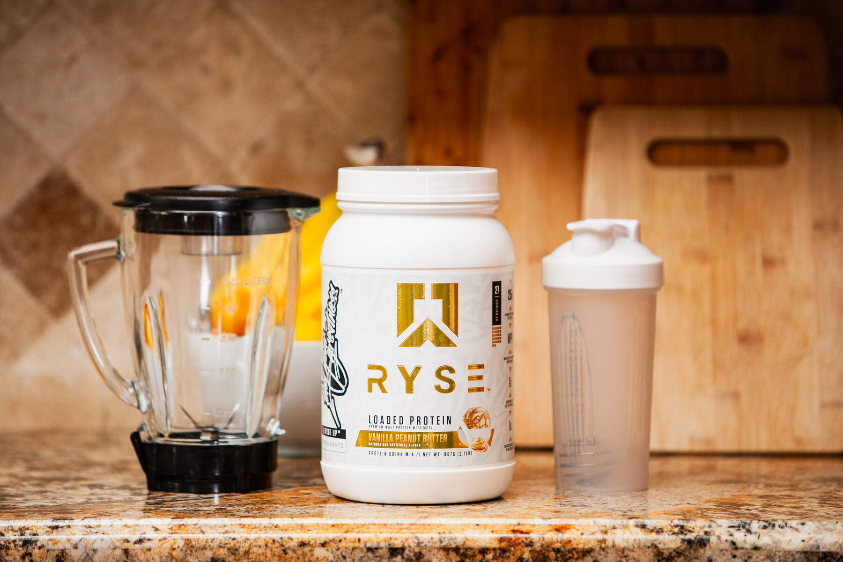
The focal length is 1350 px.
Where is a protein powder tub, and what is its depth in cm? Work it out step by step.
Pixel: (417, 338)
Edges: (415, 166), (417, 502)
Size in the image = √((417 − 415)² + (502 − 166)²) = 336 px
Physical size ≈ 24.3 cm
Distance = focal length × physical size ÷ size in the image = 1350 × 24.3 ÷ 336 = 97.6 cm
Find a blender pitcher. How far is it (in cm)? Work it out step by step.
Pixel: (202, 327)
Edges: (202, 185), (202, 491)
Size in the image = 491 − 185 = 306 px
Physical size ≈ 23.8 cm
Distance = focal length × physical size ÷ size in the image = 1350 × 23.8 ÷ 306 = 105.0 cm
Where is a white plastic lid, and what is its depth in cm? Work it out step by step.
Pixel: (417, 184)
Edges: (338, 183), (497, 184)
Size in the image = √((497 − 338)² + (184 − 183)²) = 159 px
Physical size ≈ 11.5 cm
Distance = focal length × physical size ÷ size in the image = 1350 × 11.5 ÷ 159 = 97.6 cm
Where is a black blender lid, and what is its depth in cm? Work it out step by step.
Pixel: (213, 209)
Edges: (117, 205), (318, 205)
Size in the image = 318 − 117 = 201 px
Physical size ≈ 15.4 cm
Distance = focal length × physical size ÷ size in the image = 1350 × 15.4 ÷ 201 = 103.4 cm
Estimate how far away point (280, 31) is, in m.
1.38
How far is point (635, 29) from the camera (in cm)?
130.6
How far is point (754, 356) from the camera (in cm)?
123.3
